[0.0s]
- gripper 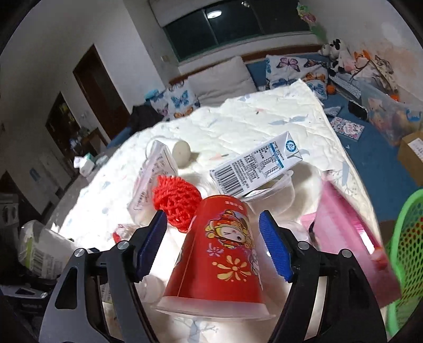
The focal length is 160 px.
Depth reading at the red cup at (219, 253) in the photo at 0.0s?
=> 0.089 m
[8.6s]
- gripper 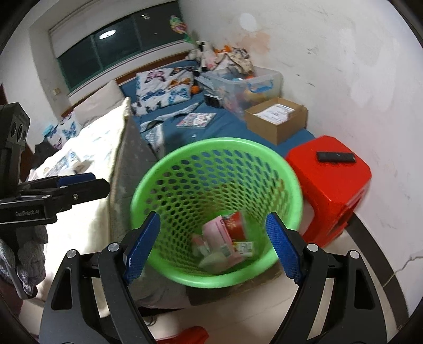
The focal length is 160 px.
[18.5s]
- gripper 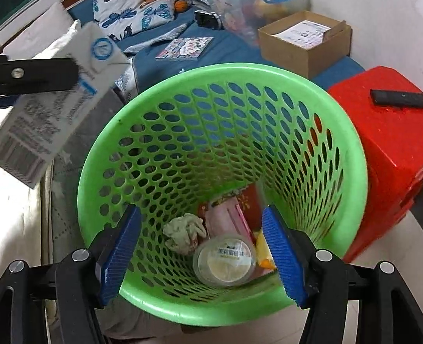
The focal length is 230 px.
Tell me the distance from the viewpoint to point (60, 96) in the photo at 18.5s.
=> 0.108 m
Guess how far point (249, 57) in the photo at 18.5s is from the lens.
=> 0.724 m
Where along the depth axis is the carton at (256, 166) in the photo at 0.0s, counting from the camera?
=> 0.175 m
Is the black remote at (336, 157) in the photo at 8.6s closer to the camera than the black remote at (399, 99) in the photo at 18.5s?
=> no
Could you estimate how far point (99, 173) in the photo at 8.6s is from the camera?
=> 0.283 m
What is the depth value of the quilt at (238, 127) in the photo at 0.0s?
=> 0.386 m
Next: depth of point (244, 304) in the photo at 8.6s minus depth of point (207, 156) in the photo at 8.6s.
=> 0.211 m
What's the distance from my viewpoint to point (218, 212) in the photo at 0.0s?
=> 0.128 m
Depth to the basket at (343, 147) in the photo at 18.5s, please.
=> 0.178 m
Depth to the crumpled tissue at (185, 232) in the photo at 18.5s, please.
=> 0.328 m
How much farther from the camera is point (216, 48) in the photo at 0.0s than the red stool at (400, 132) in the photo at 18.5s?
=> 1.489 m
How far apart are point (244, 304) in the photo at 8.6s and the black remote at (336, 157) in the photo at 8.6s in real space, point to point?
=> 0.727 m
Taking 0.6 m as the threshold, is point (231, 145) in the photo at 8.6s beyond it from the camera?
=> no
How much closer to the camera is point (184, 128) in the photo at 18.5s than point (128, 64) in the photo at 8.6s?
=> 1.396 m
